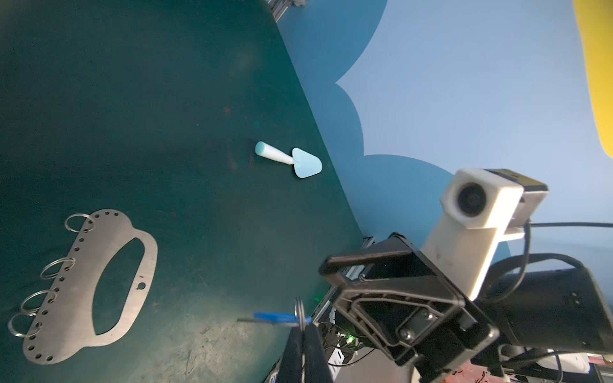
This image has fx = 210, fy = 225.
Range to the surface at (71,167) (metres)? 0.245 m
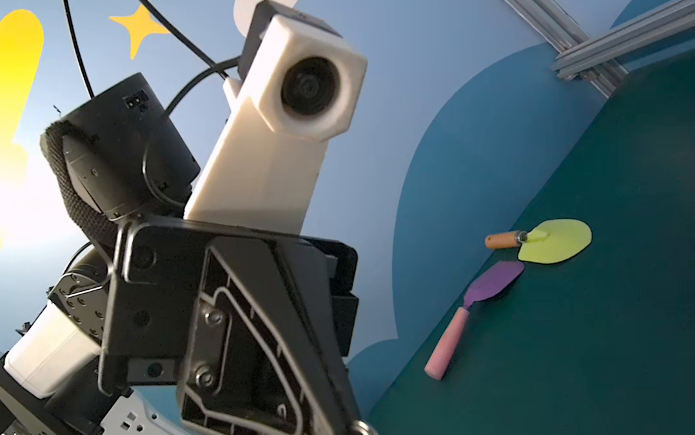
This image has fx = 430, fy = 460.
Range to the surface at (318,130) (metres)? 0.161 m
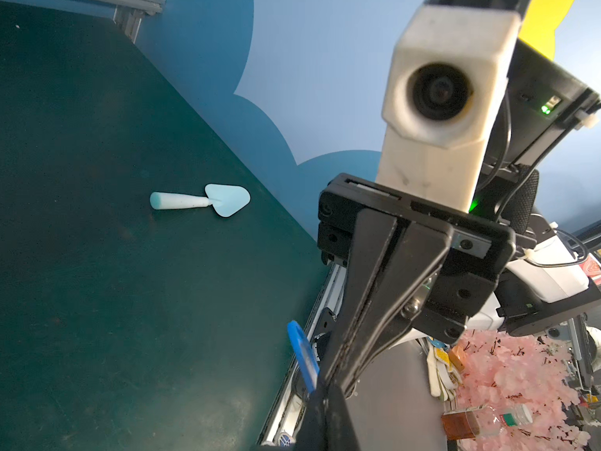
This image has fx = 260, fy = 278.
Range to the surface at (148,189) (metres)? 0.473 m
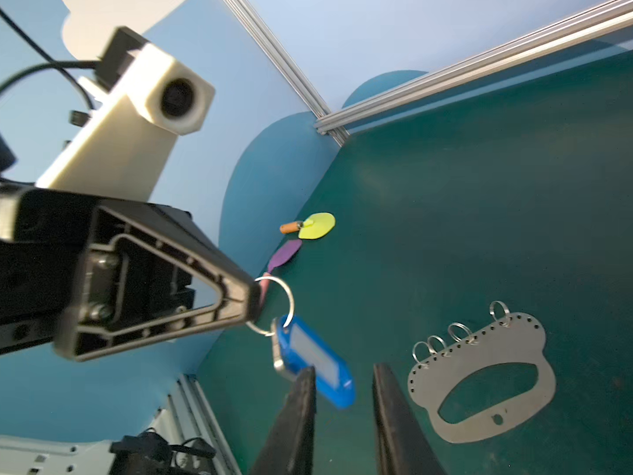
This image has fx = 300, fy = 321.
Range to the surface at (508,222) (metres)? 0.357 m
